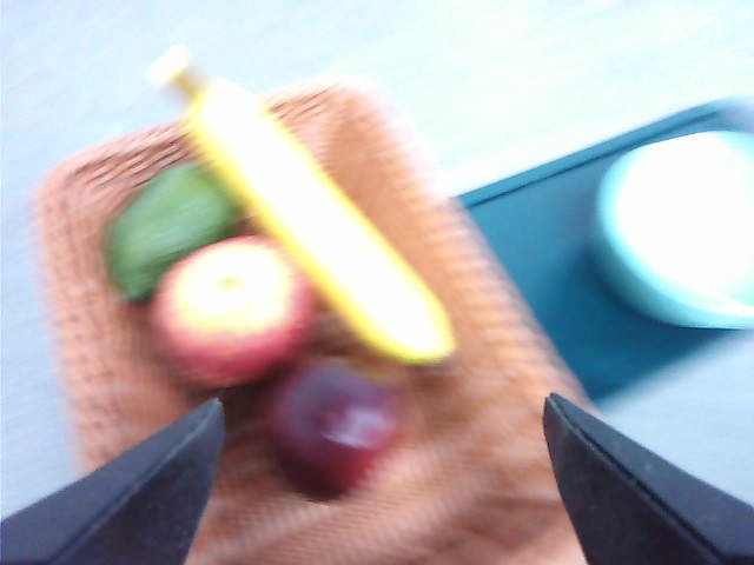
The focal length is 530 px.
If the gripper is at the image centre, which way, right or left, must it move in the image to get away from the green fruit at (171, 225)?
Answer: Right.
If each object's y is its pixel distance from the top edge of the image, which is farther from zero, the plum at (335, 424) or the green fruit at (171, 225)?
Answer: The plum.
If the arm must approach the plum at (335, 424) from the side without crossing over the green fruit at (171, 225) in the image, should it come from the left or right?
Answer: Right.
